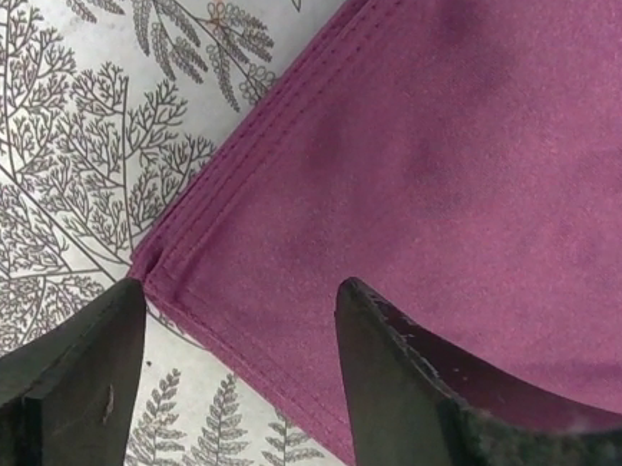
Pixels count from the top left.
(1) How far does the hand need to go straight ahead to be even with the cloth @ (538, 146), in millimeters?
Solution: 31 mm
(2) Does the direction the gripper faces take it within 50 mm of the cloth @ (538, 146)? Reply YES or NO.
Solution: NO
